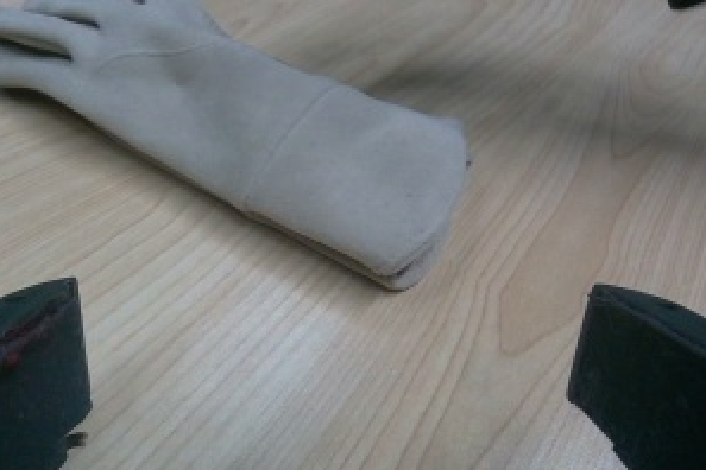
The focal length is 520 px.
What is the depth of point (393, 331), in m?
0.15
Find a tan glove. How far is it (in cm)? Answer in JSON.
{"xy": [338, 164], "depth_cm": 17.2}
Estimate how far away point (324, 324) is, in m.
0.15
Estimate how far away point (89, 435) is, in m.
0.13
